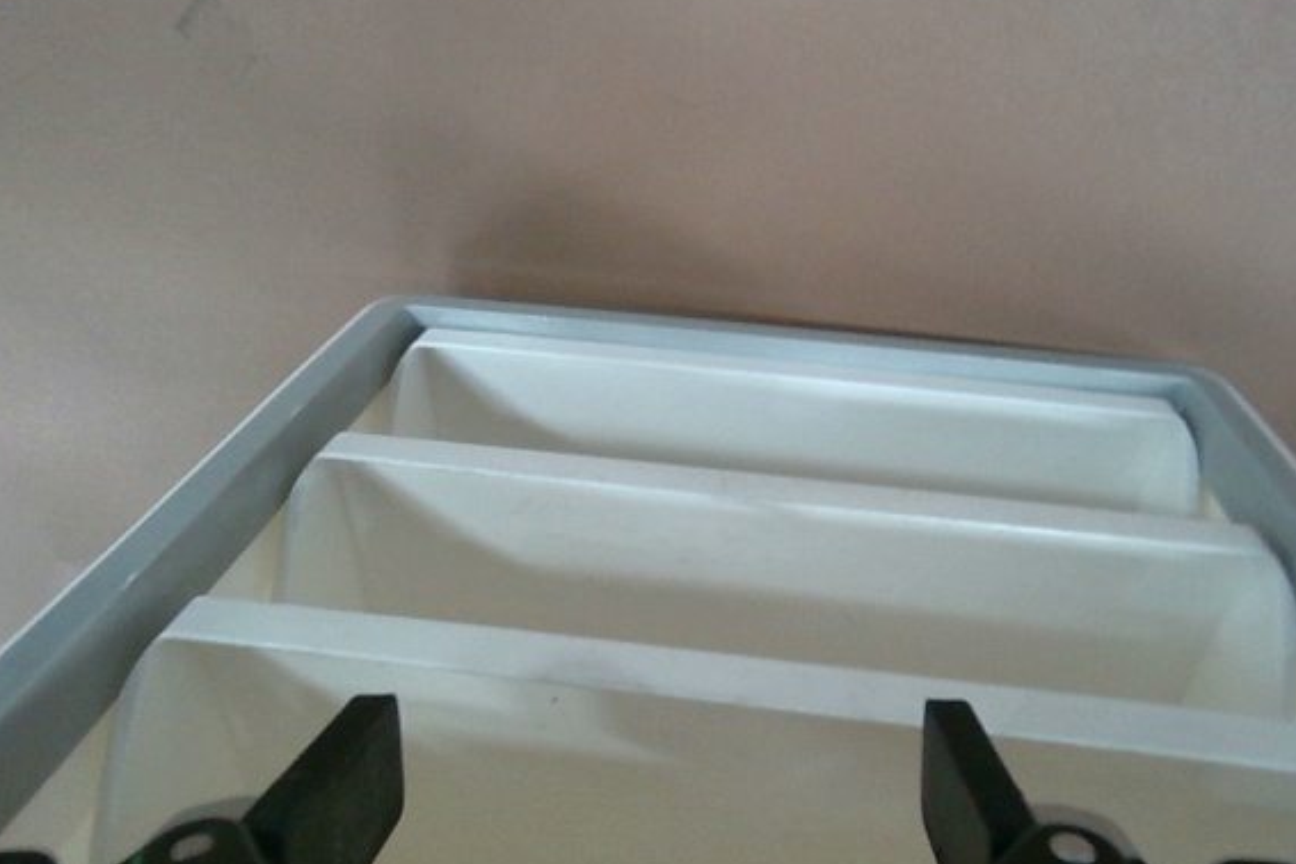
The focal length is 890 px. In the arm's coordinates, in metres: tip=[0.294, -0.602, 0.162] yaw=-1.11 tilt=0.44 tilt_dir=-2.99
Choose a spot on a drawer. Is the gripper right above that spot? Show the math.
Drawer: pixel (668, 757)
Where the gripper would land: (668, 721)
Offset right in the image ≈ 0.000 m
Offset up in the image ≈ -0.010 m
Image right, in the arm's axes = (cos(yaw), sin(yaw)) = (cos(-1.11), sin(-1.11)) = (0.445, -0.896)
Image up, in the arm's axes = (-sin(yaw), cos(yaw)) = (0.896, 0.445)
Move = offset right · image right + offset up · image up = 0.000 · (0.445, -0.896) + (-0.010) · (0.896, 0.445) = (-0.009, -0.004) m
Goal = tip + move = (0.294, -0.602) + (-0.009, -0.004) = (0.285, -0.606) m
Distance to move = √((-0.009)² + (-0.004)²) = 0.010 m
Lined up (within 0.02 m)? 0.010 < 0.02, so yes
